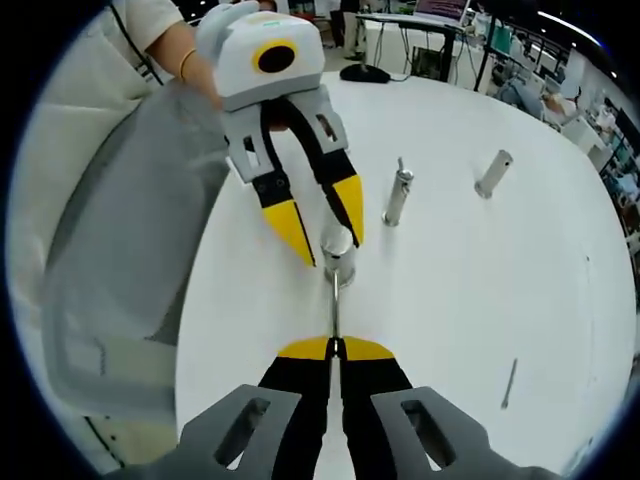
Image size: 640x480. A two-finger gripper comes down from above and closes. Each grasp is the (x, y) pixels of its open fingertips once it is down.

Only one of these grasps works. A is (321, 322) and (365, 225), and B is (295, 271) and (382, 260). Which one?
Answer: A

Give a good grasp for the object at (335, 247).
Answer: [[310, 264], [366, 267]]

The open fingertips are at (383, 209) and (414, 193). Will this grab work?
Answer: Yes

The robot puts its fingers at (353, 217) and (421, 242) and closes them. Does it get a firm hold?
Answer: No

